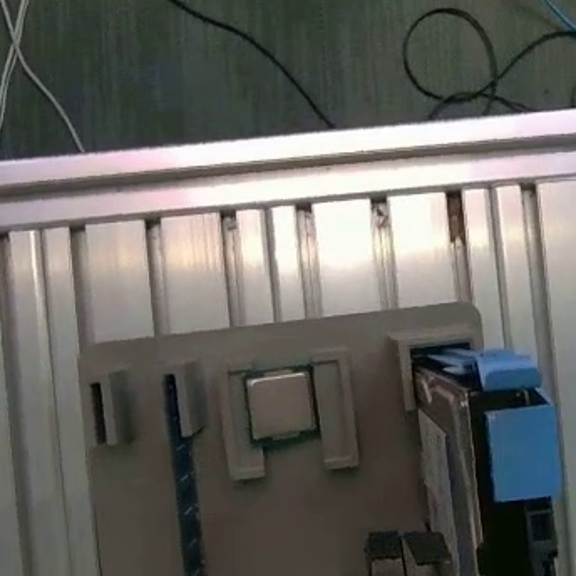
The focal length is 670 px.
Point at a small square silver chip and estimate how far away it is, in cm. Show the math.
Pixel: (280, 404)
Edge pixels: (276, 373), (284, 439)
Apparent size = √((284 - 276)² + (439 - 373)²) = 66 px
Physical size ≈ 3.3 cm
Distance from the camera = focal length × physical size / apparent size = 670 × 3.3 / 66 = 33.5 cm
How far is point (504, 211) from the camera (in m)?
0.354
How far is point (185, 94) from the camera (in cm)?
119.0
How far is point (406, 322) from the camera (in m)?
0.343
